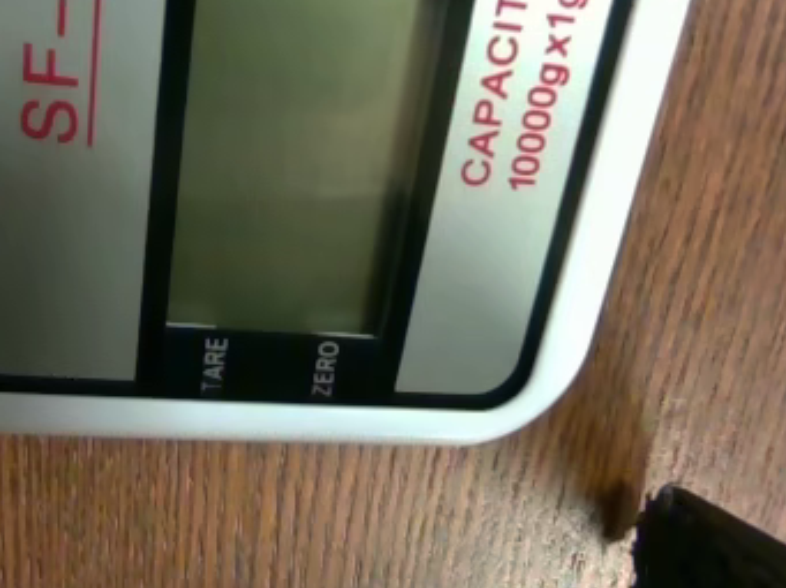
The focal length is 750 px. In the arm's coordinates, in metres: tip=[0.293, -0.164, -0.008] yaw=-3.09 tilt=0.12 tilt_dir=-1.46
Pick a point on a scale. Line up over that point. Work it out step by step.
Scale: pixel (93, 137)
Spot straight below the gripper: (294, 505)
Gap right in the image ≈ -0.016 m
Gap up in the image ≈ 0.052 m
Image right, in the arm's axes = (cos(yaw), sin(yaw)) = (cos(-3.09), sin(-3.09)) = (-0.999, -0.052)
Image up, in the arm's axes = (-sin(yaw), cos(yaw)) = (0.052, -0.999)
Move = gap right * image right + gap up * image up = -0.016 * (-0.999, -0.052) + 0.052 * (0.052, -0.999) = (0.019, -0.051) m
New position = tip + move = (0.293, -0.164) + (0.019, -0.051) = (0.312, -0.215) m
Distance to move = sqrt(0.019^2 + (-0.051)^2) = 0.054 m
Lined up already (within 0.02 m)? 0.054 >= 0.02, so no
